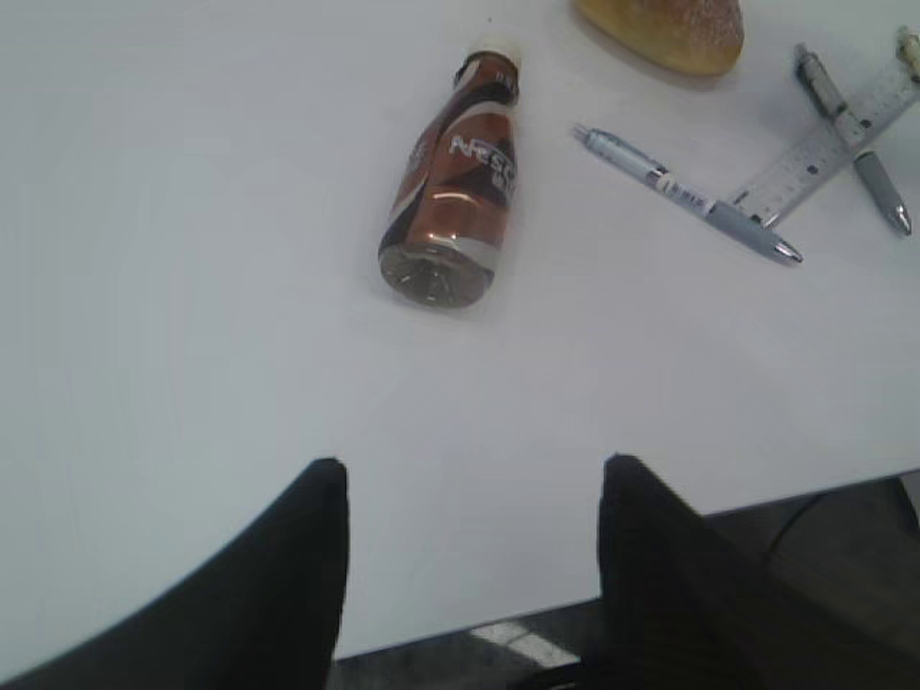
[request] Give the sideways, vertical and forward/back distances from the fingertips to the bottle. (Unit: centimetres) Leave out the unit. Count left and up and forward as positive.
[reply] [0.9, 0.0, 22.3]
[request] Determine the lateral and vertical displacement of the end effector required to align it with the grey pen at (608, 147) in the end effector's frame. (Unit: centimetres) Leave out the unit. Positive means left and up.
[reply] [-8.2, 1.9]
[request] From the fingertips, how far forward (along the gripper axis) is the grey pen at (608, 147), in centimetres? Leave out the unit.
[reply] 32.4
